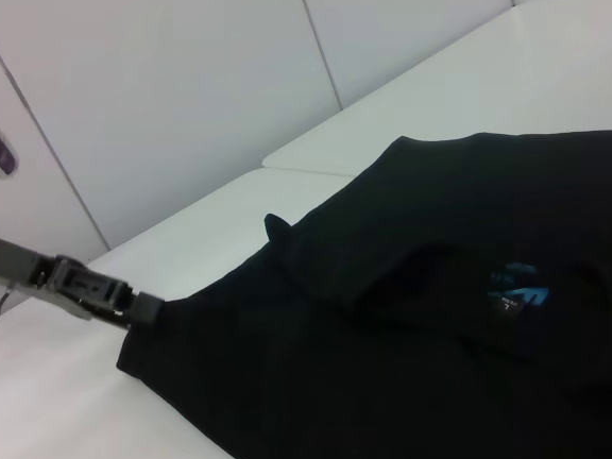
- depth to the shirt located at x=415, y=334: 40 cm
- depth to the spot at x=205, y=216: 77 cm
- depth to the spot at x=530, y=253: 43 cm
- depth to the spot at x=105, y=38: 79 cm
- depth to the spot at x=107, y=65: 80 cm
- depth to the spot at x=485, y=309: 40 cm
